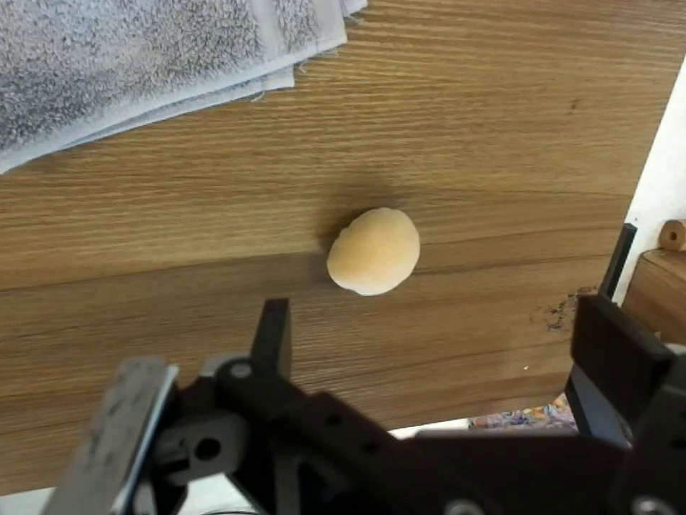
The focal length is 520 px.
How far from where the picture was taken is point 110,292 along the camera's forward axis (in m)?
0.282

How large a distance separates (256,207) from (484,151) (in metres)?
0.134

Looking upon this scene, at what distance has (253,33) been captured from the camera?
23.9 cm

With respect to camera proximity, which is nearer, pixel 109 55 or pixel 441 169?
pixel 109 55

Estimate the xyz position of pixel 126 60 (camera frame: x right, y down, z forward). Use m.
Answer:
(-0.096, -0.087, 0.233)

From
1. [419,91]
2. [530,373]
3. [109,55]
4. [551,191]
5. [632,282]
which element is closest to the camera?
[109,55]

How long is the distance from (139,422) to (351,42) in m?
0.212

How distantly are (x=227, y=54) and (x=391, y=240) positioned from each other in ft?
0.405

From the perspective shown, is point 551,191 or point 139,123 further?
point 551,191

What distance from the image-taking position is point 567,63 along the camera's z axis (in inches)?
11.33

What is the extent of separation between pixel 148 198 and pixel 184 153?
30 millimetres

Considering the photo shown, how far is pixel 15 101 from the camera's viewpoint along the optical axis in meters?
0.229

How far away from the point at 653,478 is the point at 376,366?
0.284 metres

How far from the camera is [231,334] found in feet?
1.028

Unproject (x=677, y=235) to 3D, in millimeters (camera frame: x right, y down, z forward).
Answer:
(848, -55, 1326)

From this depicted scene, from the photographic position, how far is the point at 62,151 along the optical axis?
24.5 cm

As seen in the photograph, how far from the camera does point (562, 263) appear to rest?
0.357 m

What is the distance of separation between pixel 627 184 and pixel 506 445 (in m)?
0.305

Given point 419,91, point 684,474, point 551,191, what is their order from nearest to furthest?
1. point 684,474
2. point 419,91
3. point 551,191

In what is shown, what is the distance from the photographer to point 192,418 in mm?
108

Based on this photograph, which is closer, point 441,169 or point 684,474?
point 684,474

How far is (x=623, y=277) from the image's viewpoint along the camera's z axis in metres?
1.381

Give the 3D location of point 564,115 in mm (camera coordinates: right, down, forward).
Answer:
(129, -82, 303)
